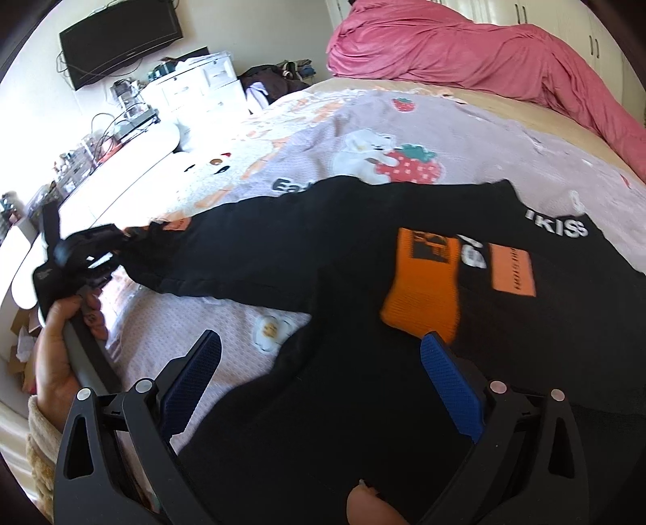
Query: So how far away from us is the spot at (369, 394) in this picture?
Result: approx. 0.124 m
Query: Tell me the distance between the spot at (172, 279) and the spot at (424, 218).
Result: approx. 0.259 m
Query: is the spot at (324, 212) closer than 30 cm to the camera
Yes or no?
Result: yes
